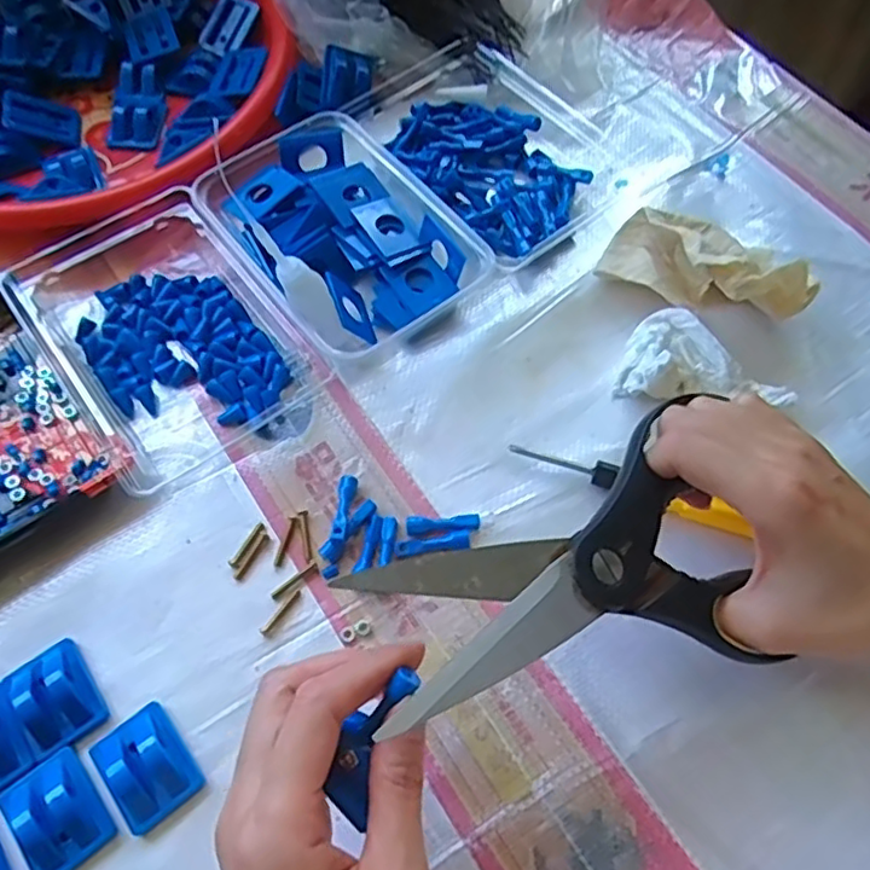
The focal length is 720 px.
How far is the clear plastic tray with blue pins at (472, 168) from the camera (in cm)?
47.0
